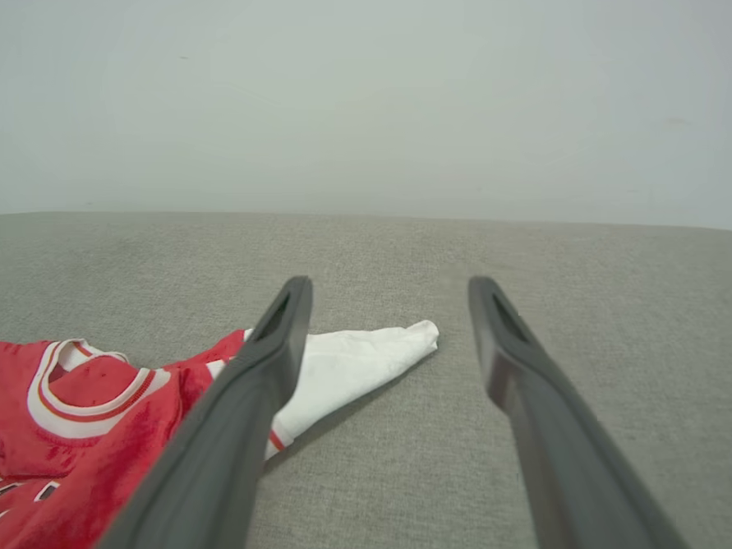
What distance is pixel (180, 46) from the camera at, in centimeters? 53.6 cm
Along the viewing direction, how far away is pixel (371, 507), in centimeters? 19.4 cm
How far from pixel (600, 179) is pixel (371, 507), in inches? 20.4 in
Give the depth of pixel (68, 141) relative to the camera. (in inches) 25.8 in
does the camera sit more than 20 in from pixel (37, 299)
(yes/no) No
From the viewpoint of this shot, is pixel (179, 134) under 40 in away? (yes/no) Yes
